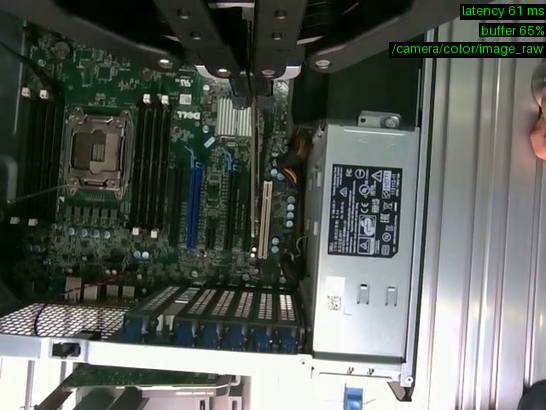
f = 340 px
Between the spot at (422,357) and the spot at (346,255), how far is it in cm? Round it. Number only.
25

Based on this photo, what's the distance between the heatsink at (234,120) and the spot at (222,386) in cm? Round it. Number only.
28

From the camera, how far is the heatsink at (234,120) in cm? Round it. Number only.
38

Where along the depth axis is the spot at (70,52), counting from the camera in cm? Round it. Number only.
38

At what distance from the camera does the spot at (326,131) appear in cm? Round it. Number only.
25

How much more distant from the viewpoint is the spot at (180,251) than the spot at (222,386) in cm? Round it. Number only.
6

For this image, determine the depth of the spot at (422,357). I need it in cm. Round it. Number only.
40

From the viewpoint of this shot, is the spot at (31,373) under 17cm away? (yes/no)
No.

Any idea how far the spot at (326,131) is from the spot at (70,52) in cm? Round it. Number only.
33

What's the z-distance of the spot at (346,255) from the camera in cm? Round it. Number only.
24

